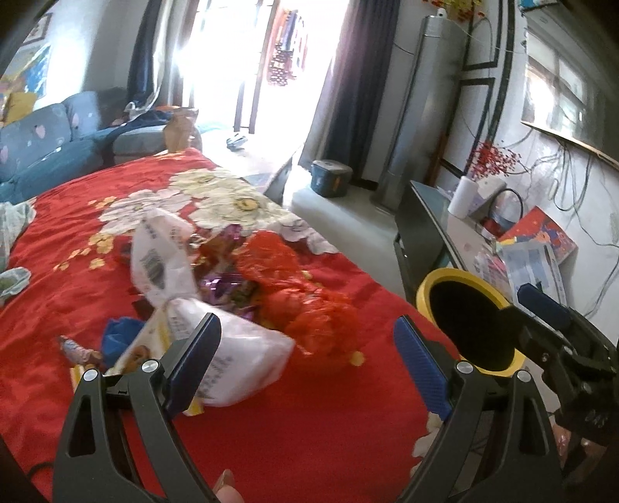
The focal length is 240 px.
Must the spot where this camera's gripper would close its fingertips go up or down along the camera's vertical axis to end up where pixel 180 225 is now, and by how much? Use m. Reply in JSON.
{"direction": "up", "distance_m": 0.059}

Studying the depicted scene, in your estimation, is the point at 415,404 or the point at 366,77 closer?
the point at 415,404

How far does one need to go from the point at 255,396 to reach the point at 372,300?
16.1 cm

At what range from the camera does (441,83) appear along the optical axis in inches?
48.75

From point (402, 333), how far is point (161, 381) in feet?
0.34

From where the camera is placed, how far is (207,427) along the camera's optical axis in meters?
0.12

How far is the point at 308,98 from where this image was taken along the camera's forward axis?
7.750 ft

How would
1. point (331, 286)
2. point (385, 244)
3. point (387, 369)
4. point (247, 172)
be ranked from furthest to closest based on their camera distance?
point (385, 244)
point (247, 172)
point (331, 286)
point (387, 369)

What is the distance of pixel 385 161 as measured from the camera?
2.00 meters

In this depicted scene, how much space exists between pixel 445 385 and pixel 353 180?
7.296 feet

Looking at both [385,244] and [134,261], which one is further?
[385,244]

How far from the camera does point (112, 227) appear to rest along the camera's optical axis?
0.27 meters

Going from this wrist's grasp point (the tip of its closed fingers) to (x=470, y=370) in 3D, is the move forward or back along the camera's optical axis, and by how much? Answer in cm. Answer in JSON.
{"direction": "back", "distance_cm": 6.8}

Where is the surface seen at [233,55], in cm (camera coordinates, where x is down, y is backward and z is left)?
(-207.3, -175.0, 77.7)

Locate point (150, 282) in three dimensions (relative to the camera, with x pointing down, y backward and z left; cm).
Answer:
(2.2, -15.0, 11.8)

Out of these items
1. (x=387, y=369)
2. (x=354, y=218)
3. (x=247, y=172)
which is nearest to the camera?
(x=387, y=369)

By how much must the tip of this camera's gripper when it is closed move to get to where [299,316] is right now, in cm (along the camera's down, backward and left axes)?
(1.2, -4.1, 0.6)

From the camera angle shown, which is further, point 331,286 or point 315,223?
point 315,223

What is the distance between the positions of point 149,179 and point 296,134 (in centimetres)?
228.9

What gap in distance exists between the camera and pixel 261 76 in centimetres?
191.2

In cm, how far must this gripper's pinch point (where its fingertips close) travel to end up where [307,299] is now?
5.7

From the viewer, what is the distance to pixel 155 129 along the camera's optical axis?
1.37 metres

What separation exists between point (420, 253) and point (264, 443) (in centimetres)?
102.4

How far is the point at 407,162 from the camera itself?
64.72 inches

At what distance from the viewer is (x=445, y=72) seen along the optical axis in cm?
117.9

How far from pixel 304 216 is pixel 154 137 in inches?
50.20

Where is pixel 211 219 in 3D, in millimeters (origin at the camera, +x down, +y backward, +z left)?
(-48, -312, 135)
